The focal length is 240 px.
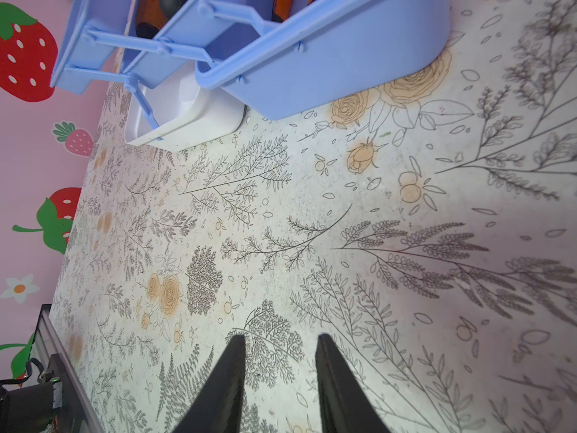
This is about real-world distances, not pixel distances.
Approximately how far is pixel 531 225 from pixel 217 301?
21.3 centimetres

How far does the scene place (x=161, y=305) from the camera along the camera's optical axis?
0.896 feet

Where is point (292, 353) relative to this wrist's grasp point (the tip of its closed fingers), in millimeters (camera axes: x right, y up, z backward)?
(6, -38, -70)

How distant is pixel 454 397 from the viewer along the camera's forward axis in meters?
0.114

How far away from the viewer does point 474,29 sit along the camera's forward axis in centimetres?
13.4

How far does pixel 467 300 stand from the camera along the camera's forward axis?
0.117 m

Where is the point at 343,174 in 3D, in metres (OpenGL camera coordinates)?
(0.037, 0.027, -0.166)

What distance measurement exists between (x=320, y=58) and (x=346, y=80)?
25 mm

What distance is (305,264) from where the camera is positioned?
0.171m

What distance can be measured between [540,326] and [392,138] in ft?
0.349

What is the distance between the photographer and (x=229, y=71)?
0.469ft

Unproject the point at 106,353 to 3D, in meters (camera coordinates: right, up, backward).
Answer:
(-0.255, -0.179, -0.335)

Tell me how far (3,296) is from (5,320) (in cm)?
5.4

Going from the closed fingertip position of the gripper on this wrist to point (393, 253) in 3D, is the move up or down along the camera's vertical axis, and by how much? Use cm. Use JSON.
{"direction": "up", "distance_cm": 2.9}

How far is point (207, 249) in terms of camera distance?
0.789ft

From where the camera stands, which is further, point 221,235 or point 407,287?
point 221,235

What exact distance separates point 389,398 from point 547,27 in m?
0.185

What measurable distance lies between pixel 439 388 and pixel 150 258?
1.030ft

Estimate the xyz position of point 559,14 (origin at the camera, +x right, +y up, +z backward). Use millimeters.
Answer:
(126, 88, -114)

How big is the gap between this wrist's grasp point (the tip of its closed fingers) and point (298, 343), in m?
0.076

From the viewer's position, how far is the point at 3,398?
32.2 centimetres

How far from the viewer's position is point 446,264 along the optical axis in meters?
0.124

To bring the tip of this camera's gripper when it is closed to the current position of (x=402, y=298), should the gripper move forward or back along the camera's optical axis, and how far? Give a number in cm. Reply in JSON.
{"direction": "forward", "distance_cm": 3.7}

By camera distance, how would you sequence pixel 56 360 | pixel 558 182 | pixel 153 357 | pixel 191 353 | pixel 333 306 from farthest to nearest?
pixel 56 360
pixel 153 357
pixel 191 353
pixel 333 306
pixel 558 182

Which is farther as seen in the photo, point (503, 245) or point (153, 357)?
point (153, 357)

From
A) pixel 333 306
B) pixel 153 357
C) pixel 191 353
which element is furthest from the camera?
pixel 153 357
